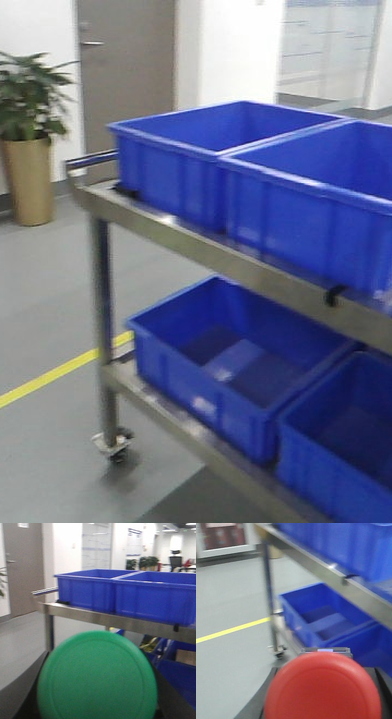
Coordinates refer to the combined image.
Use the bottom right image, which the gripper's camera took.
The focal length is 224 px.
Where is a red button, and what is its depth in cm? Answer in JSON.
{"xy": [322, 697], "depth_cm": 7.9}
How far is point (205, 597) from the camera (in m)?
2.266
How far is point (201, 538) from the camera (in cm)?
273.3
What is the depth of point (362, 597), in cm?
55.9
